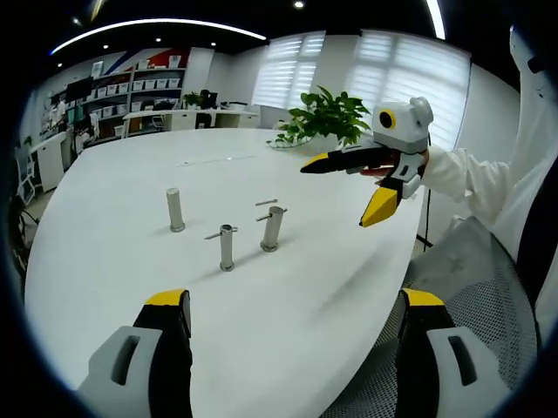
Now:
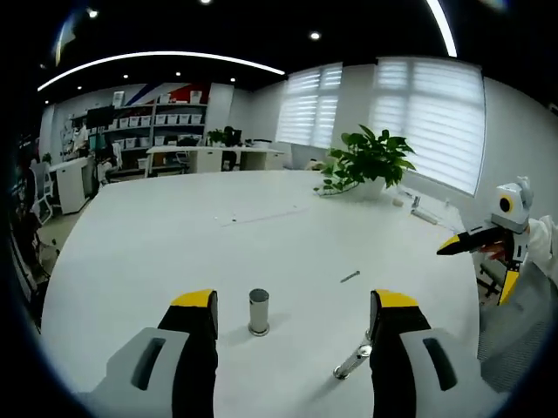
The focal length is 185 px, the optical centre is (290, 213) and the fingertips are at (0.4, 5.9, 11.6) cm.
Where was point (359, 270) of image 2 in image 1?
[278, 198]
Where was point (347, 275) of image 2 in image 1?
[264, 201]
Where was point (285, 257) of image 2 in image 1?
[218, 186]
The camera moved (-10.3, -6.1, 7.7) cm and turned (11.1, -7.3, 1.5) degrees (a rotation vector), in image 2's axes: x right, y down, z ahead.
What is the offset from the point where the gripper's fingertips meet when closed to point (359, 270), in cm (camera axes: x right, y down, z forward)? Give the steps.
Match in image 1: (278, 198)
Lens distortion: too large to triangulate
Depth by eye ~ 32.4 cm
Right of the camera ~ 13.1 cm
Down from the camera ~ 11.0 cm
Offset = (right, down, depth) - fingertips = (13.1, 11.0, 32.4) - (0.4, 5.9, 11.6) = (12.7, 5.1, 20.8) cm
Between the fingers? no
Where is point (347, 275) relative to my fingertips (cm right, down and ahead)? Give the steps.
Match in image 1: (264, 201)
Lens distortion: too large to triangulate
Depth by eye ~ 30.7 cm
Right of the camera ~ 10.1 cm
Down from the camera ~ 11.2 cm
Offset = (right, down, depth) - fingertips = (10.1, 11.2, 30.7) - (0.4, 5.9, 11.6) = (9.7, 5.3, 19.1) cm
Between the fingers? no
